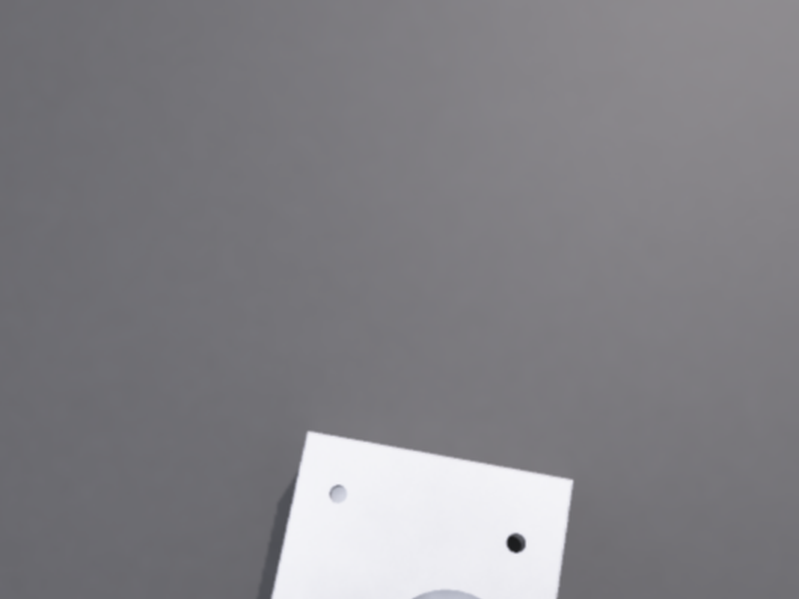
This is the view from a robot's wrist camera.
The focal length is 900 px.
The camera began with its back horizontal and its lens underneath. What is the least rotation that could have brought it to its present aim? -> 18°
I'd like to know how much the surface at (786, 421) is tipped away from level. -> 0°
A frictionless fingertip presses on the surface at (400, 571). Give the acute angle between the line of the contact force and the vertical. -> 0°
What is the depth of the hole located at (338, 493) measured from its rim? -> 5 millimetres
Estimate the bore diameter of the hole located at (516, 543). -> 5 millimetres
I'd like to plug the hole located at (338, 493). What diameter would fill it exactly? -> 4 millimetres
